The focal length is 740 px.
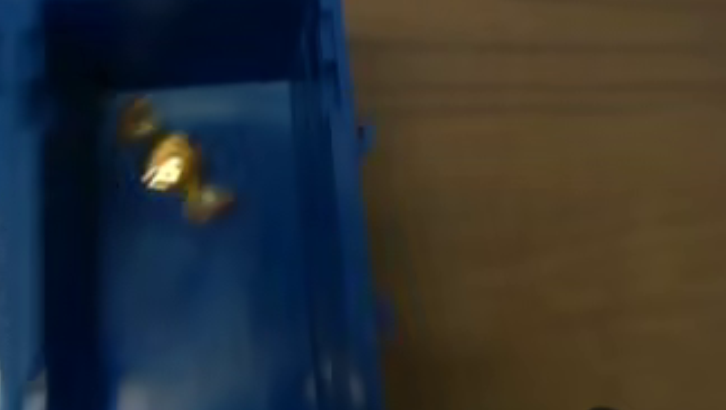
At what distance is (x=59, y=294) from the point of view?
8.30 inches

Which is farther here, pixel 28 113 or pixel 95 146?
pixel 95 146

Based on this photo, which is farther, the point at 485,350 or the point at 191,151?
the point at 485,350

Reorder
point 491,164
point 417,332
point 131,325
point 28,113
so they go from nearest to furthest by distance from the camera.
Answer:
point 28,113 < point 131,325 < point 417,332 < point 491,164

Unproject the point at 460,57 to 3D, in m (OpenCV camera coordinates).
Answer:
(0.040, -0.063, 0.318)

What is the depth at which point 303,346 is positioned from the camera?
275mm

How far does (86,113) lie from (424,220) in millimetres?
138

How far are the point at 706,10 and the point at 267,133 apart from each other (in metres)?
0.205

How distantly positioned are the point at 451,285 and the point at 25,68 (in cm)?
17.8

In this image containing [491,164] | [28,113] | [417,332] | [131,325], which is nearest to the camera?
[28,113]

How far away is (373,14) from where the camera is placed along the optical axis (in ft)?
1.032

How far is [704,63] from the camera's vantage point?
0.340 m

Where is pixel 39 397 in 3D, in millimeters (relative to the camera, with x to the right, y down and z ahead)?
(-86, 52, 186)

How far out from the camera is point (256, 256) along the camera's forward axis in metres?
0.279

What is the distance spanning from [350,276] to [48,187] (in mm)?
91

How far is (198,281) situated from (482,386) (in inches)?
4.56

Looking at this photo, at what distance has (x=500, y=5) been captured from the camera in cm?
32.7

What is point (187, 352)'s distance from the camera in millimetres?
268

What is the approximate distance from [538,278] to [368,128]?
90 mm

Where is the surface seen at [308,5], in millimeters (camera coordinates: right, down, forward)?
(-18, -63, 231)

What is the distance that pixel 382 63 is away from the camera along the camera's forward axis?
31.1 cm

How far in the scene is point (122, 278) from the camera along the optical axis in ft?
0.878

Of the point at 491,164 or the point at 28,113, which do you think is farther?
the point at 491,164
